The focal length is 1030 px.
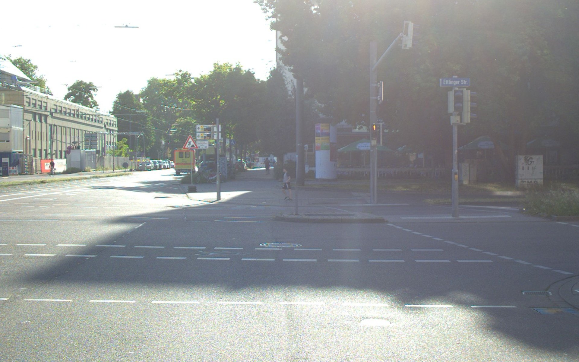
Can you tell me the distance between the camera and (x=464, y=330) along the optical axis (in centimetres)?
987

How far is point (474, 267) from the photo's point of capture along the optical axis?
15651 mm

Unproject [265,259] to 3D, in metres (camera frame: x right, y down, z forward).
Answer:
(-0.35, 1.30, 16.55)

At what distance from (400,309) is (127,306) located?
298 centimetres

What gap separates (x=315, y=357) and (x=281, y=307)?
300 centimetres

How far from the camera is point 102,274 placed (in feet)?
46.5

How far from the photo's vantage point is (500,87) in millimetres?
42481

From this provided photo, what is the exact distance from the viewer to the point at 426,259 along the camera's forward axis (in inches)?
659

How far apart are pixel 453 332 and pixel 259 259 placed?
6.95m

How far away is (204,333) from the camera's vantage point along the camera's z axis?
9499mm

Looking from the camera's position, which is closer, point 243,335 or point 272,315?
point 243,335

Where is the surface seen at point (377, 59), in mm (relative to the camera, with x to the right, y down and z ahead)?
(3940, -5138, 45345)

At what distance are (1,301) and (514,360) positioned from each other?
18.9ft

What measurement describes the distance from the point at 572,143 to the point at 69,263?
202ft

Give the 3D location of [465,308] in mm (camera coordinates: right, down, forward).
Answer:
(1969, 1438, 11410)

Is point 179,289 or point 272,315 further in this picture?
point 179,289

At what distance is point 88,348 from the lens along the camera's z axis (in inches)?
343

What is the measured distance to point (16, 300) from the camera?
1140 centimetres

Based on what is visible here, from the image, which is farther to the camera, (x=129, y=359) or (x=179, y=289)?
(x=179, y=289)

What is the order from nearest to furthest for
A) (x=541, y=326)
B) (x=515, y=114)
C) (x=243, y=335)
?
(x=243, y=335), (x=541, y=326), (x=515, y=114)

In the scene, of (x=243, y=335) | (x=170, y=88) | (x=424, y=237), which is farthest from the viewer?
(x=170, y=88)

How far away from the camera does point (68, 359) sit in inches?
322

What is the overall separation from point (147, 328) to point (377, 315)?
2.47m
